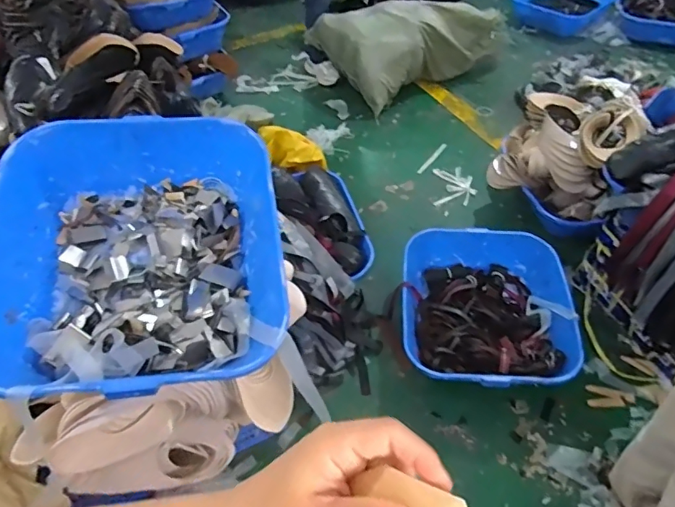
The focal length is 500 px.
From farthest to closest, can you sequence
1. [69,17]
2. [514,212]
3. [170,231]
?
[514,212]
[69,17]
[170,231]

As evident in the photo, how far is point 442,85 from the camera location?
2.484m

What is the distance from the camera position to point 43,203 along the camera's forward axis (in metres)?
0.989

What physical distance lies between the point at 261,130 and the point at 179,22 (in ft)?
2.118

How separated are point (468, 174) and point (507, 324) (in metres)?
0.775

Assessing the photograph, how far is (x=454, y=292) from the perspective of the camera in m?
1.623

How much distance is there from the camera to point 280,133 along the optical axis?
2.017 metres

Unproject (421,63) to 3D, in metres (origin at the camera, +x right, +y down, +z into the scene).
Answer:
(0.402, -0.902, 2.365)

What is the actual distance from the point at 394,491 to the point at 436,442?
4.140 feet

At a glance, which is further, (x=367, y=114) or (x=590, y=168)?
(x=367, y=114)

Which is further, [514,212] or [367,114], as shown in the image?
[367,114]

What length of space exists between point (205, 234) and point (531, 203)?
1.281m

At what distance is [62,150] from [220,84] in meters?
1.634

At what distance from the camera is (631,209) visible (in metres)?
1.325

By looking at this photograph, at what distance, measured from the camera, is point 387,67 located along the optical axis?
218.6 cm

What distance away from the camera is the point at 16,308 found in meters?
0.844

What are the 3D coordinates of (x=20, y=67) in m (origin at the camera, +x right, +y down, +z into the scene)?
(-0.840, -0.491, 1.313)

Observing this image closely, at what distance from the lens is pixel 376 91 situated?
7.470 feet

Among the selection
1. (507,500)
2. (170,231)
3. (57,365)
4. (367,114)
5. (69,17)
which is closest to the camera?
(57,365)

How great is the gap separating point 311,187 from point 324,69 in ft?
3.514

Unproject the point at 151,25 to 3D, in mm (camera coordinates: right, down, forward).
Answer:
(-767, -938, 2044)

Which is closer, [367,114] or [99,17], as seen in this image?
[99,17]

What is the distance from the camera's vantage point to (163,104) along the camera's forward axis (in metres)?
1.428
